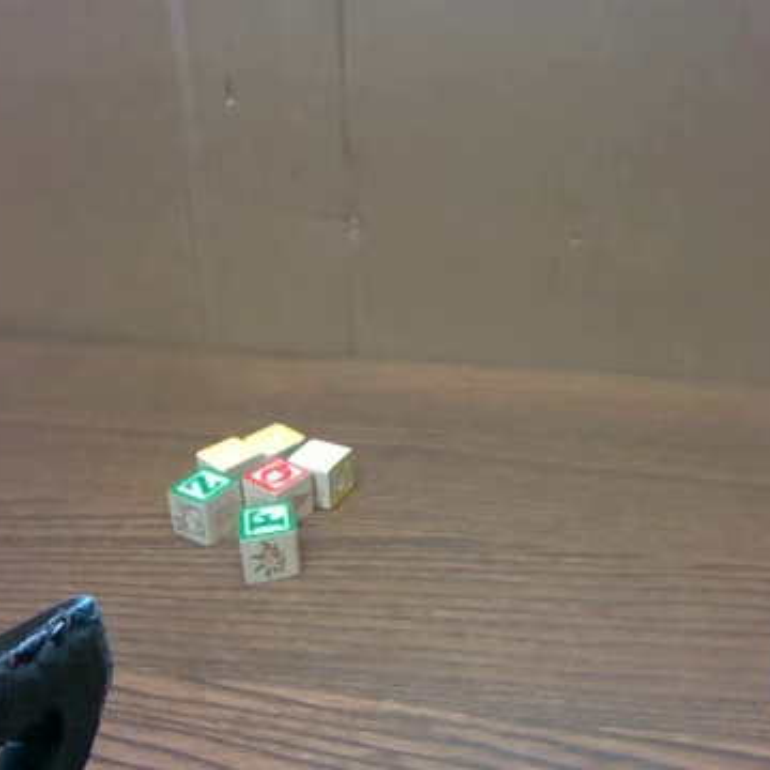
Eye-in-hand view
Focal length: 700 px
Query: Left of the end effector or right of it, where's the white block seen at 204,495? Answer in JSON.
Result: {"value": "left"}
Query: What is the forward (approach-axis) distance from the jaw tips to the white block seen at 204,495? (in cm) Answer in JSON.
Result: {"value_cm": 26.0}
